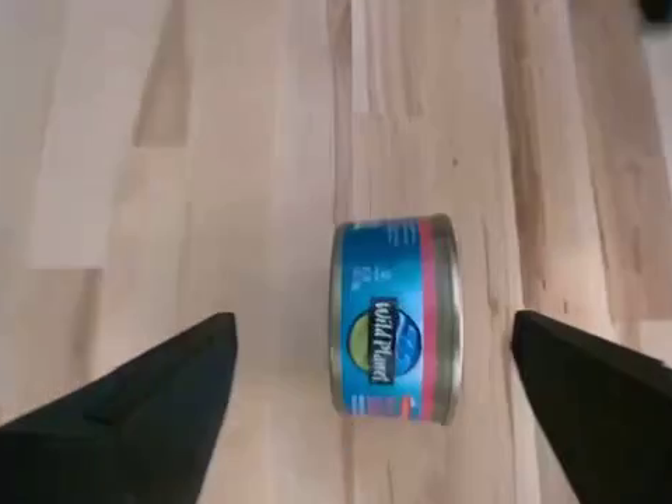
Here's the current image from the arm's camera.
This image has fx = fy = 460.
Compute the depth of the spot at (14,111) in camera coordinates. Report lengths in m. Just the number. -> 0.259
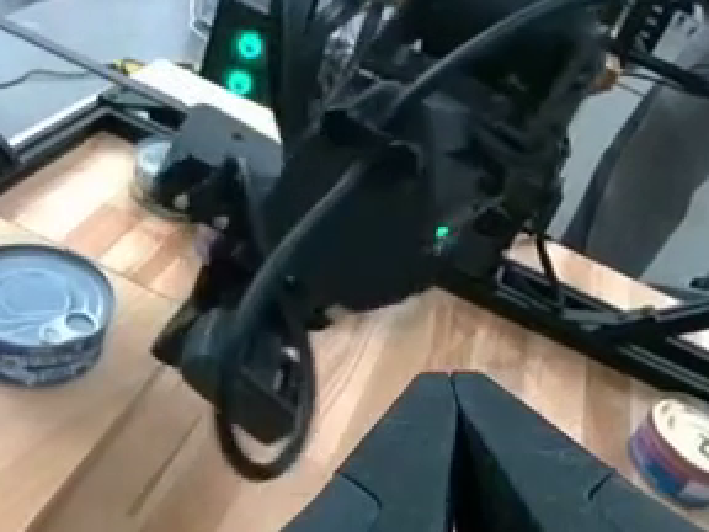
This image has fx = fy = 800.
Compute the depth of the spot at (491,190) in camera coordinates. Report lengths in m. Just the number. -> 0.314
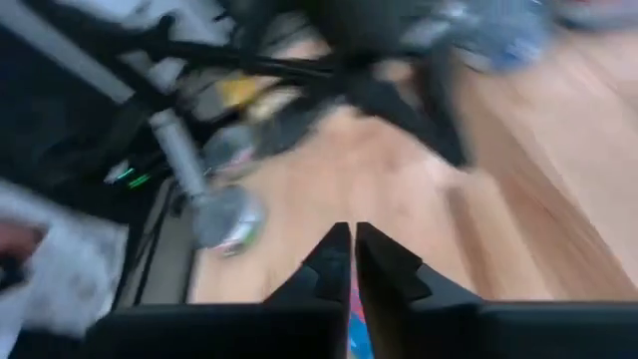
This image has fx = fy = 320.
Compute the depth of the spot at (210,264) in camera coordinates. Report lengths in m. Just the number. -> 0.405
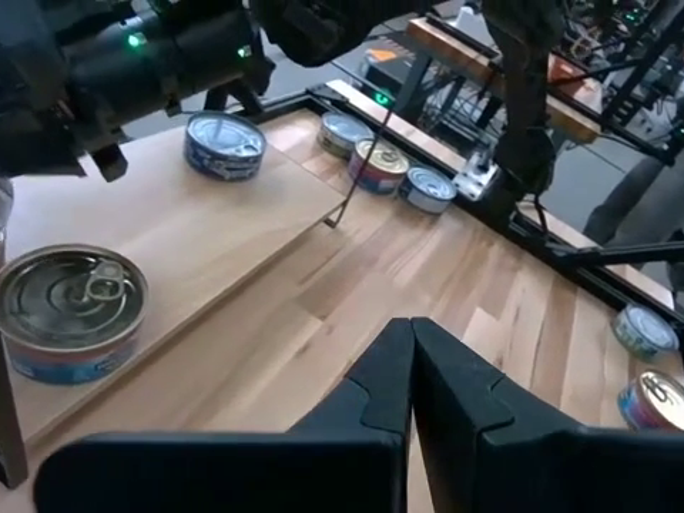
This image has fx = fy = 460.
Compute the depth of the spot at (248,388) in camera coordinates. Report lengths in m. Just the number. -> 0.389
